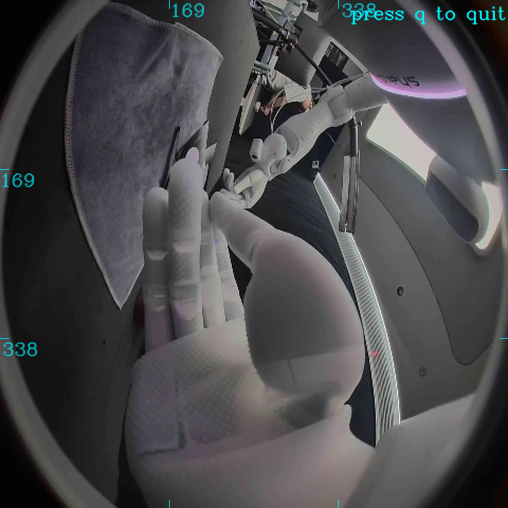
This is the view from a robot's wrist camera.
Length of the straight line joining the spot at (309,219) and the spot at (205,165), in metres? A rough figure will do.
Around 1.6 meters, point to point.
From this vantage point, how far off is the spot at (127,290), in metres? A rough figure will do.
Its depth is about 0.2 meters.
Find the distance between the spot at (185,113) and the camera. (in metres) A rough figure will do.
Somewhere near 0.2 meters.
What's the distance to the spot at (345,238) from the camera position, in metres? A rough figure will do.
Roughly 1.7 meters from the viewpoint.
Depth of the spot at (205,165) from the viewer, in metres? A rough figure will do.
0.4 meters or so.
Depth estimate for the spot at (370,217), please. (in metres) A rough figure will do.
Estimated at 1.5 meters.
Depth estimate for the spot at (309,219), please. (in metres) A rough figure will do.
It's 1.7 meters away.
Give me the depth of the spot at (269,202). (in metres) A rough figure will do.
Approximately 1.5 meters.
